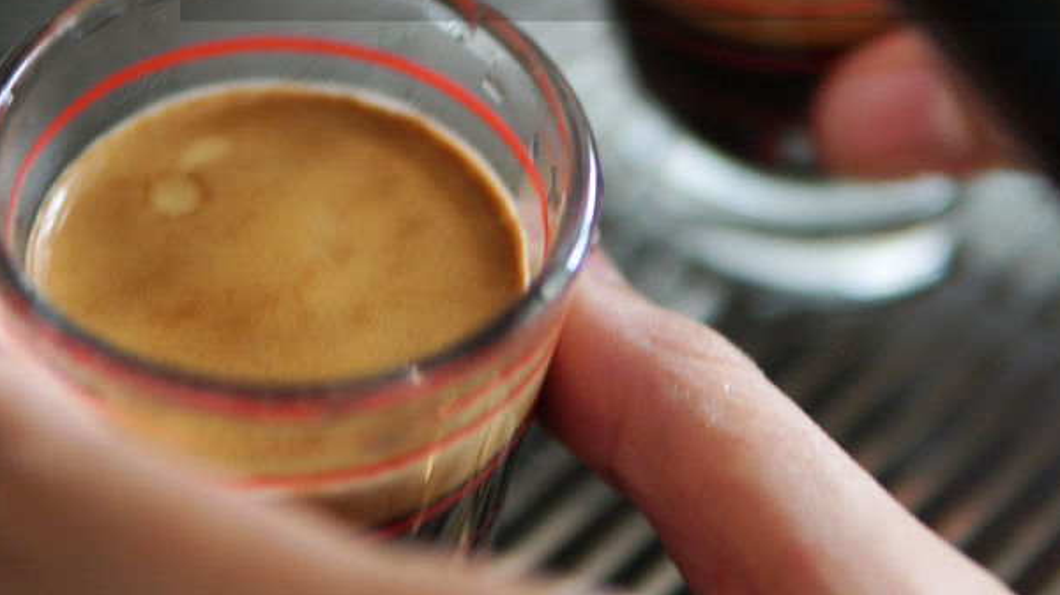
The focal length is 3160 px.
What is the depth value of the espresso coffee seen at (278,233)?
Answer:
26 cm
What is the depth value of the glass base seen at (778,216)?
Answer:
32 cm
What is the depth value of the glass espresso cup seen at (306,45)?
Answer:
27 cm
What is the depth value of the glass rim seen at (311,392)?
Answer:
22 cm
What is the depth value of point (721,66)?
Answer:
32 cm
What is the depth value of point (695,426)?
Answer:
24 cm
